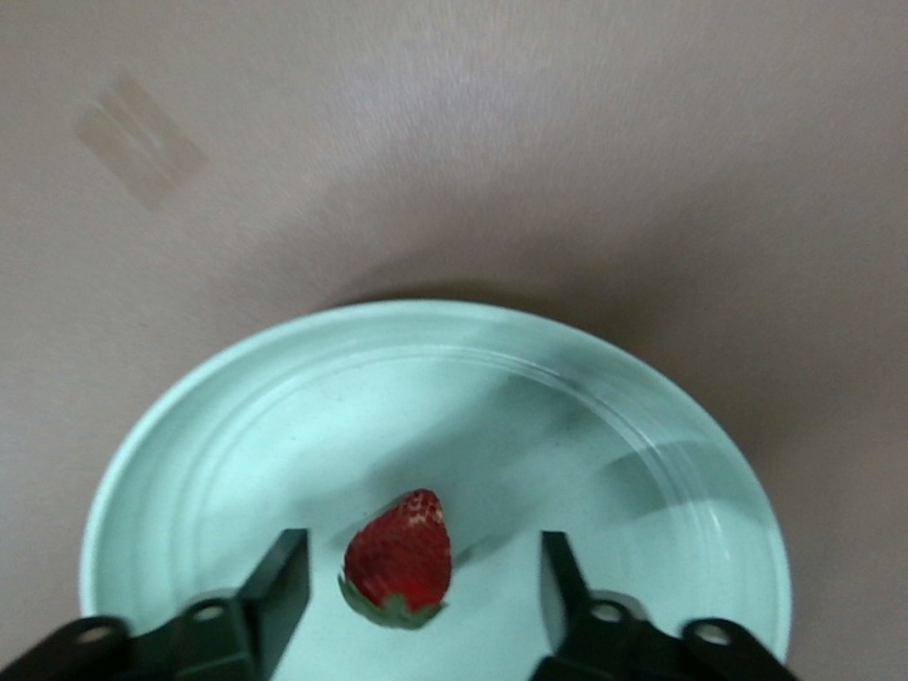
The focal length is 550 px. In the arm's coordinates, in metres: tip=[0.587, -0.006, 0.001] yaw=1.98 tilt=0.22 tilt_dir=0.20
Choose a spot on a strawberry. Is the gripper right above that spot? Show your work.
Strawberry: at (395, 580)
Going straight down, the gripper lands at: (423, 554)
Offset right in the image ≈ -0.005 m
Offset up in the image ≈ 0.006 m (as if seen from straight overhead; perspective puts the point's pixel below the landing spot)
Image right, in the arm's axes = (cos(yaw), sin(yaw)) = (cos(1.98), sin(1.98)) = (-0.398, 0.917)
Image up, in the arm's axes = (-sin(yaw), cos(yaw)) = (-0.917, -0.398)
Move = offset right * image right + offset up * image up = -0.005 * (-0.398, 0.917) + 0.006 * (-0.917, -0.398) = (-0.004, -0.007) m
New position = tip + move = (0.587, -0.006) + (-0.004, -0.007) = (0.583, -0.013) m
Distance to move = sqrt((-0.004)^2 + (-0.007)^2) = 0.008 m
Lined up (within 0.02 m)? 0.008 < 0.02, so yes
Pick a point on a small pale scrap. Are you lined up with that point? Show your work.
Small pale scrap: at (136, 141)
Going straight down, the gripper lands at: (423, 554)
Offset right in the image ≈ -0.072 m
Offset up in the image ≈ 0.118 m
Image right, in the arm's axes = (cos(yaw), sin(yaw)) = (cos(1.98), sin(1.98)) = (-0.398, 0.917)
Image up, in the arm's axes = (-sin(yaw), cos(yaw)) = (-0.917, -0.398)
Move = offset right * image right + offset up * image up = -0.072 * (-0.398, 0.917) + 0.118 * (-0.917, -0.398) = (-0.080, -0.113) m
New position = tip + move = (0.587, -0.006) + (-0.080, -0.113) = (0.507, -0.119) m
Distance to move = sqrt((-0.080)^2 + (-0.113)^2) = 0.138 m
Lined up (within 0.02 m)? 0.138 >= 0.02, so no
